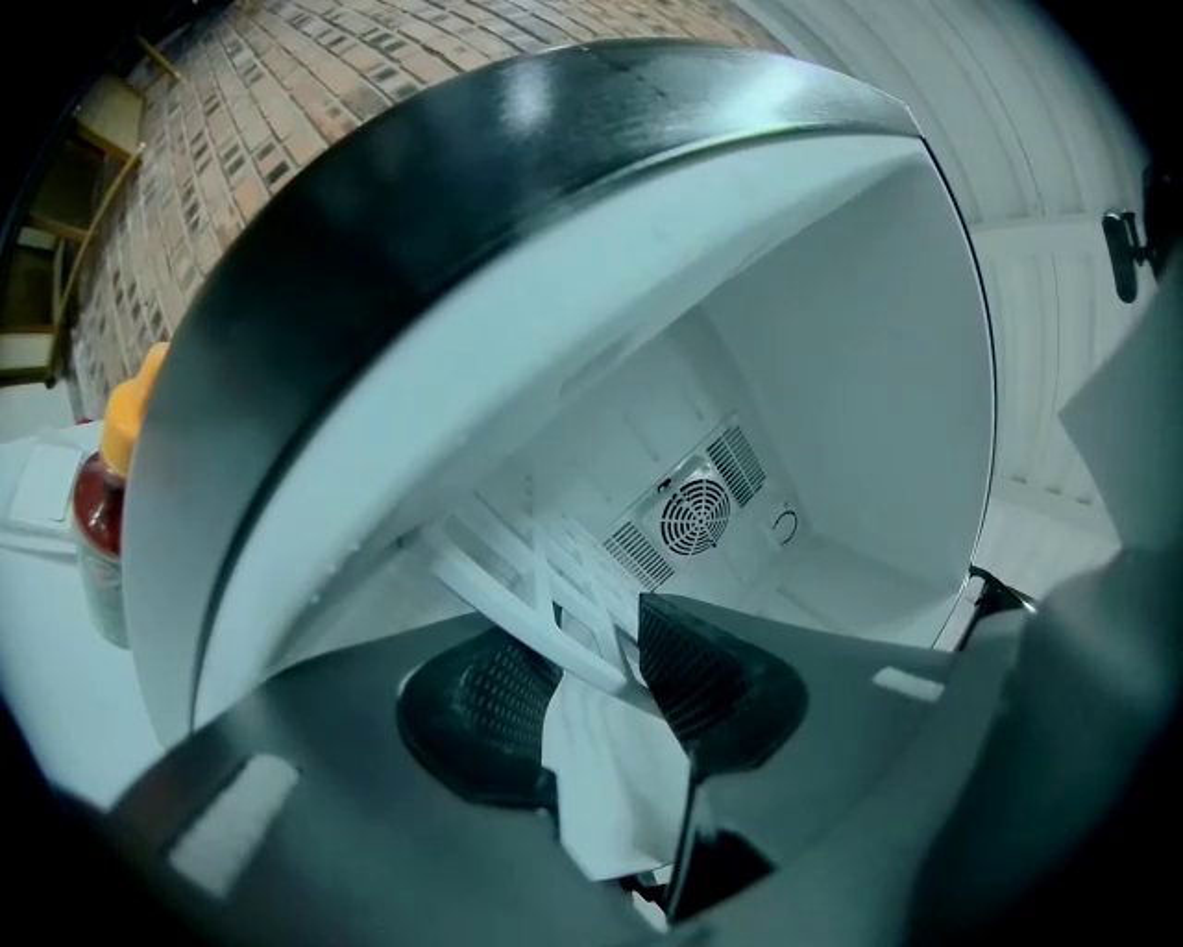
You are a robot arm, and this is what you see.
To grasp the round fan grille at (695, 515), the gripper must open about 81 millimeters.
